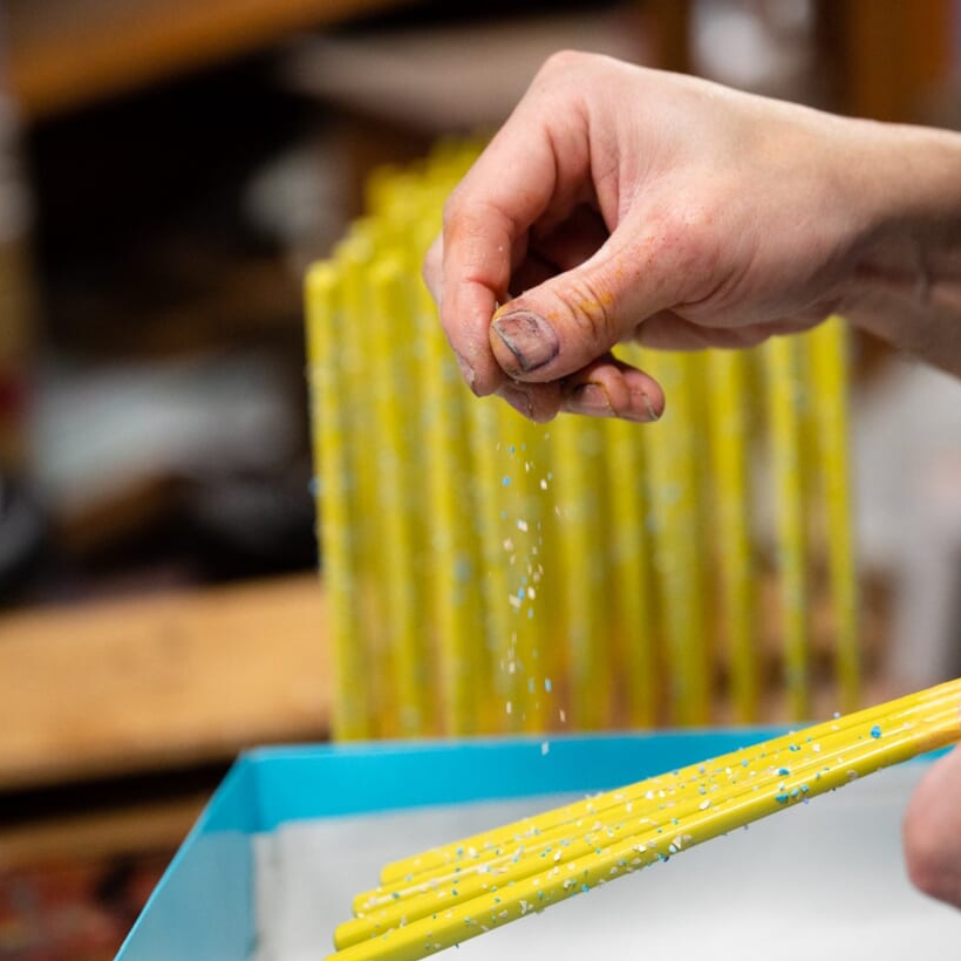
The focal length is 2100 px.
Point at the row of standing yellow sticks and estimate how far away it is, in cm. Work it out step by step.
Pixel: (469, 561)
Edge pixels: (315, 452), (851, 601)
Apparent size = √((851 − 315)² + (601 − 452)²) = 556 px
Real size ≈ 20.6 cm
Depth = focal length × real size ÷ apparent size = 2100 × 20.6 ÷ 556 = 77.8 cm
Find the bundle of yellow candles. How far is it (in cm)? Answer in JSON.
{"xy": [646, 822], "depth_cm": 53.2}
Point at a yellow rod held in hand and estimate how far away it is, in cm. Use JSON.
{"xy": [628, 857], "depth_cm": 52.4}
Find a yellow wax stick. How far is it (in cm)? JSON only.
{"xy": [634, 815], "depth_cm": 53.9}
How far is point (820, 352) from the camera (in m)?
0.810
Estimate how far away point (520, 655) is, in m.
0.746
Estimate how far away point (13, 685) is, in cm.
90.0
